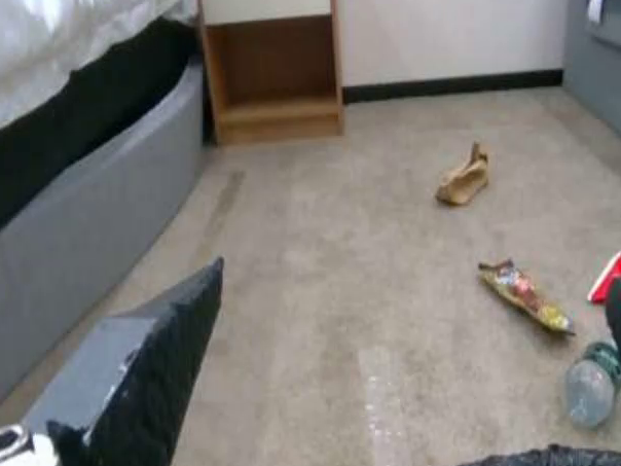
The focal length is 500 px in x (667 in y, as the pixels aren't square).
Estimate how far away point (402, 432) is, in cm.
65.1
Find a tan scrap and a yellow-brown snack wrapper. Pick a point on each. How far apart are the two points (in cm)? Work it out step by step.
Tan scrap: at (465, 176), depth: about 117.5 cm
Yellow-brown snack wrapper: at (525, 297), depth: about 85.0 cm
Offset in the image plane: about 21.4 cm
Depth offset = 117.5 - 85.0 = 32.5 cm
Distance = sqrt(offset in the image plane^2 + depth offset^2) = sqrt(21.4^2 + 32.5^2) = 38.9 cm
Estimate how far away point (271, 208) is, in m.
1.19
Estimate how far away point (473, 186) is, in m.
1.19
